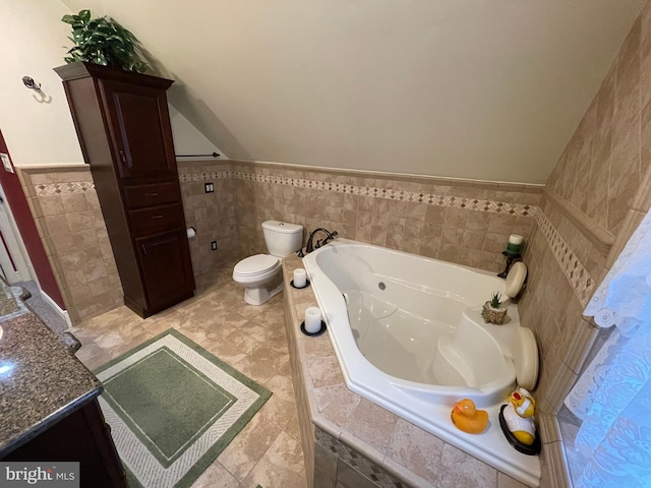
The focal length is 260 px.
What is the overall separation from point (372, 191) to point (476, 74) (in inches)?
42.0

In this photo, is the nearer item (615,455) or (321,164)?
(615,455)

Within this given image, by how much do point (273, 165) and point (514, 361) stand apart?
2357 millimetres

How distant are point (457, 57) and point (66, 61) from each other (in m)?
2.34

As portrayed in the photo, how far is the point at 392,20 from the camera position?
1106 mm

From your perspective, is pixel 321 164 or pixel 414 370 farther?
pixel 321 164

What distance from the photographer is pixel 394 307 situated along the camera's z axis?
2.10m

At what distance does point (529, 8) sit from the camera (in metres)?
0.93

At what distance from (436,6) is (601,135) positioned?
2.55 ft

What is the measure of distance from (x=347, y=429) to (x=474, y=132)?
1.56 m

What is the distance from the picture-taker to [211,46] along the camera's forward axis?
1.56 m

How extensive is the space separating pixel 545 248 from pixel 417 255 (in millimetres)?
880

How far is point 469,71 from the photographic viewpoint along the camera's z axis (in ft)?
3.89

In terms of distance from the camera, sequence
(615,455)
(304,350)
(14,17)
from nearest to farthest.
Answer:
(615,455) < (304,350) < (14,17)

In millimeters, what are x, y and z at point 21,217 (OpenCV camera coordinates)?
(-2168, -192, 1870)

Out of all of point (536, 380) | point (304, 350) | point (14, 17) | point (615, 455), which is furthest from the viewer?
point (14, 17)

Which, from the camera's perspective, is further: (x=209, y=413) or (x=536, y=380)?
(x=209, y=413)

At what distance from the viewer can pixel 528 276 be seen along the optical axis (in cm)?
149

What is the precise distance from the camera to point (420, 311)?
6.62ft

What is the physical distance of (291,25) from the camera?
1.28 meters

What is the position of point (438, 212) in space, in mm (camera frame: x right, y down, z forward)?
(841, -230, 1941)

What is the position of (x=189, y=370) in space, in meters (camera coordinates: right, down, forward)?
(-0.87, 0.81, 1.67)

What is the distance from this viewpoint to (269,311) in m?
2.31
